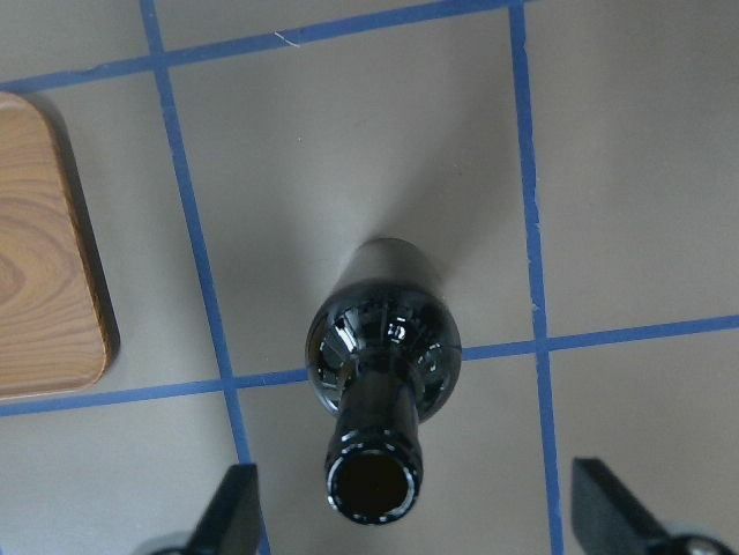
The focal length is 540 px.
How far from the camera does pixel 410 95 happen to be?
365 mm

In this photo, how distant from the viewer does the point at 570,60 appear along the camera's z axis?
0.35 m

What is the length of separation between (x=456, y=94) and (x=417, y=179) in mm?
62

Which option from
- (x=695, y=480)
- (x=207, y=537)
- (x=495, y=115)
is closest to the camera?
(x=207, y=537)

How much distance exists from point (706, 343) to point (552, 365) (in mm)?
111

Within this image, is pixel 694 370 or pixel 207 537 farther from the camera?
pixel 694 370

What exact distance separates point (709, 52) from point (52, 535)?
0.63 meters

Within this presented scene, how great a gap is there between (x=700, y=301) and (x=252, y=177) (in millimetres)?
334

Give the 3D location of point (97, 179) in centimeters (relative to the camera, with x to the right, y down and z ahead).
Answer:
(-20.0, -7.1, 39.1)

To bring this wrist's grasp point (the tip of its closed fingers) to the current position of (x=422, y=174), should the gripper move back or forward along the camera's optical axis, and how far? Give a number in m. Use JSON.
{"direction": "forward", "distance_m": 0.217}

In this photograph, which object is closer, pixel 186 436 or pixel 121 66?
pixel 121 66

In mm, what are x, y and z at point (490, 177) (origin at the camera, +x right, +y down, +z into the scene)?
(82, -70, 375)

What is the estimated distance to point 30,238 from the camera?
15.84 inches

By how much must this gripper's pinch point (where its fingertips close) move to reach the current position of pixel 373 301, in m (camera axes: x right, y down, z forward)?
(-0.011, -0.047, 0.078)

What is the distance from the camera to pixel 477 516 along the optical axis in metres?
0.43

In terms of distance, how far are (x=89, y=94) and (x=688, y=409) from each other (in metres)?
0.49

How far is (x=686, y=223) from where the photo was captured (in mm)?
374

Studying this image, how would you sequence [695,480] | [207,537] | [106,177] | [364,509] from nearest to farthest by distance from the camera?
[207,537] → [364,509] → [106,177] → [695,480]

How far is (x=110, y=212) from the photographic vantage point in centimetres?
39.6

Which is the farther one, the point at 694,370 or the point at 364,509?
the point at 694,370

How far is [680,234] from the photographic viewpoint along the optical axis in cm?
37.6

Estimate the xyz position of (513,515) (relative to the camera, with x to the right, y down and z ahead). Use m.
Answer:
(0.114, 0.191, 0.433)

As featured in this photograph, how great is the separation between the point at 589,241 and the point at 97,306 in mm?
367

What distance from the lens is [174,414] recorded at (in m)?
0.43

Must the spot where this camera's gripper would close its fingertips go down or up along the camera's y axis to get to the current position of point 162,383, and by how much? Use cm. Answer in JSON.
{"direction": "down", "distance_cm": 2.6}

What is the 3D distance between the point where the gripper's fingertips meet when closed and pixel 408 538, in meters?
0.32

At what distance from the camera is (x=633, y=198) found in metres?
0.37
